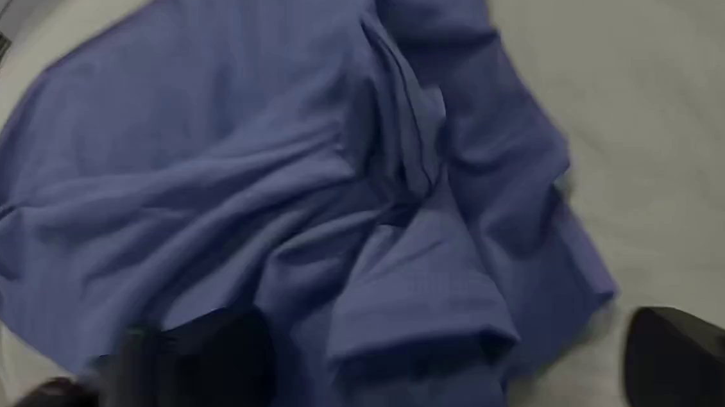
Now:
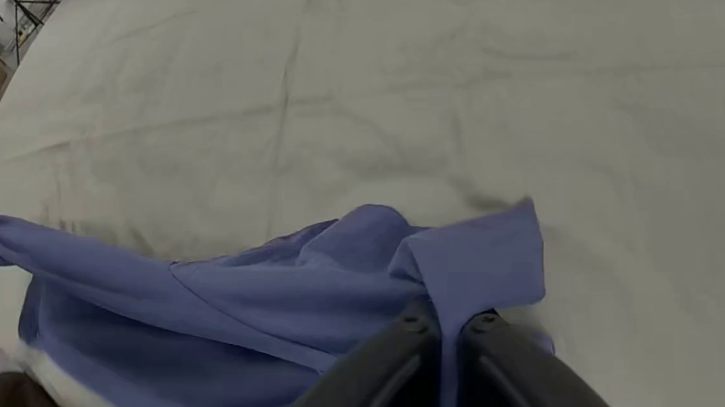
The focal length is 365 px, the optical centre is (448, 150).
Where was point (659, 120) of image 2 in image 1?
out of view
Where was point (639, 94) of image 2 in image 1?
out of view
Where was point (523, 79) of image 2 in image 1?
out of view
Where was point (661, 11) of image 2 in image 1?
out of view
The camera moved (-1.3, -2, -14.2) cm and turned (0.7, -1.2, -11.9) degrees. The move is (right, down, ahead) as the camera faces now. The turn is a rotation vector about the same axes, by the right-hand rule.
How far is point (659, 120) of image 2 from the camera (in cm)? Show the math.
In image 1: out of view, so can't triangulate
Estimated depth ≈ 28.2 cm
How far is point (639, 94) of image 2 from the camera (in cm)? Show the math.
In image 1: out of view, so can't triangulate
Estimated depth ≈ 29.5 cm
